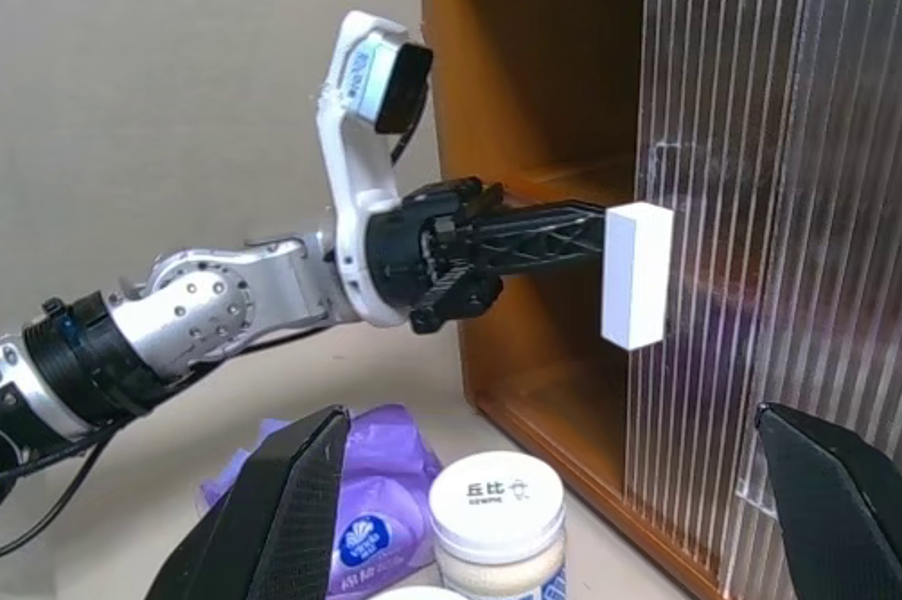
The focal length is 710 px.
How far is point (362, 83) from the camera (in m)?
0.29
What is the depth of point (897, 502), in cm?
7.9
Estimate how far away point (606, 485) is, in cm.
35.0
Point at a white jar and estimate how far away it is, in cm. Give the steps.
Pixel: (495, 502)
Edges: (441, 571), (563, 566)
Apparent size = √((563 - 441)² + (571 - 566)²) = 122 px
True size ≈ 4.5 cm
Distance = focal length · true size / apparent size = 710 · 4.5 / 122 = 26.2 cm
